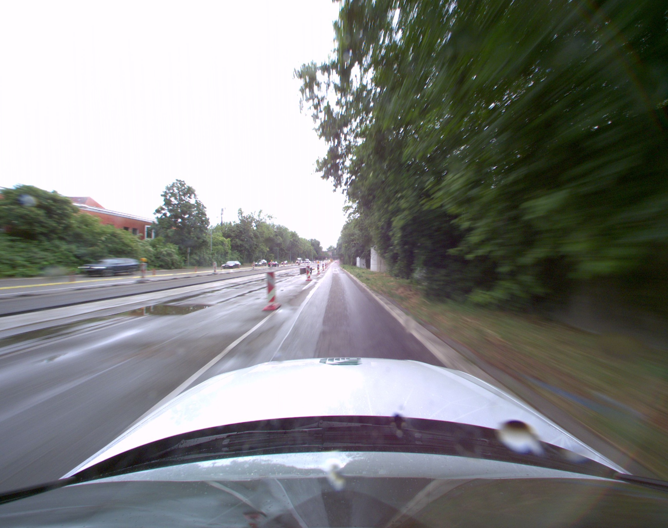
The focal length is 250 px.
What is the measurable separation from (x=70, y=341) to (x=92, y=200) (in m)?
99.4

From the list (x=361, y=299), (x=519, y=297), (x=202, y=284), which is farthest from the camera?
(x=202, y=284)

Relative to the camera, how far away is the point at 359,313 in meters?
7.58

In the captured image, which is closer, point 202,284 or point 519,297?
point 519,297

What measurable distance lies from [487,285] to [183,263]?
46.0 metres

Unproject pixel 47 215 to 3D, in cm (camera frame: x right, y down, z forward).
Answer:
(-2728, -457, 2445)

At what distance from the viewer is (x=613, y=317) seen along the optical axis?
496 centimetres

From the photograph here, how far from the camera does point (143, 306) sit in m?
9.13

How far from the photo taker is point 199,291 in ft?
42.5

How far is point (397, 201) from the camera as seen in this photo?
881 cm

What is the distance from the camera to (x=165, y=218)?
40196 mm

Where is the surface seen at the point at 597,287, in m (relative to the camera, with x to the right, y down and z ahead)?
(5.45, 0.47, 5.17)

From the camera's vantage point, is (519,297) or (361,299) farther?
(361,299)

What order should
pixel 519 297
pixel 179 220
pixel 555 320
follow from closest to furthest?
pixel 555 320 → pixel 519 297 → pixel 179 220

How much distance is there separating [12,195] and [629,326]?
130 feet

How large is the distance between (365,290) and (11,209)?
107 feet

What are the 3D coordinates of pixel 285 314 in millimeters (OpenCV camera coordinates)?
(-1463, 1489, 7668)

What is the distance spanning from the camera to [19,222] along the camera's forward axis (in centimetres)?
2252

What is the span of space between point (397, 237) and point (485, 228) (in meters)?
2.86

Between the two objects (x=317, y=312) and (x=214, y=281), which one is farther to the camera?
(x=214, y=281)

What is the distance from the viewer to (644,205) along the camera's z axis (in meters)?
2.50

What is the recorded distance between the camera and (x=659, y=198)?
2.31m

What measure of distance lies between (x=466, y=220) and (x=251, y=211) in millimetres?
72830
